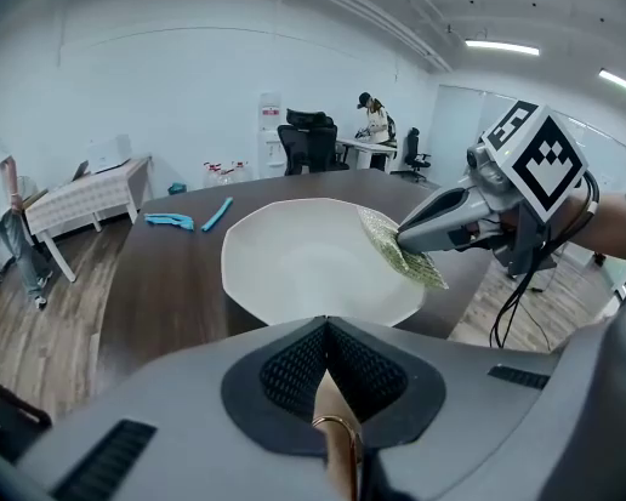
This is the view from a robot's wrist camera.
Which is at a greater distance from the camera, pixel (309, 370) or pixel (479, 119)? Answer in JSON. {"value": "pixel (479, 119)"}
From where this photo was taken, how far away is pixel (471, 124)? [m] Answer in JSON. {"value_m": 2.92}
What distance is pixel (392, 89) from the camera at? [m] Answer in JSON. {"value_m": 2.80}
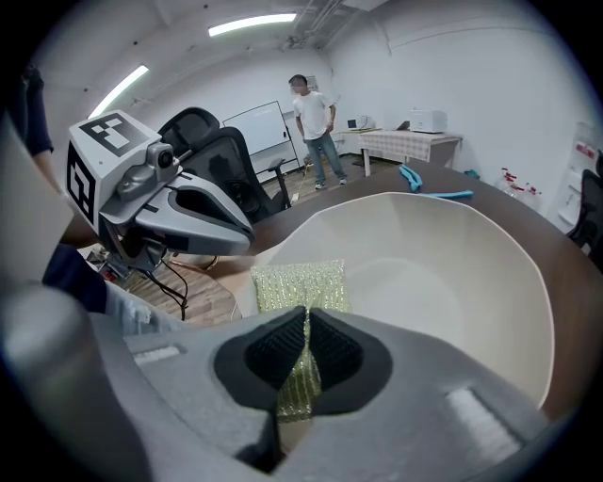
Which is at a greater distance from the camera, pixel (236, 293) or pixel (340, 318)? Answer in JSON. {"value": "pixel (236, 293)"}
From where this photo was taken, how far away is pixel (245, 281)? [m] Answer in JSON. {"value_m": 0.15}
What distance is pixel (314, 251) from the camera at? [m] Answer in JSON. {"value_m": 0.20}
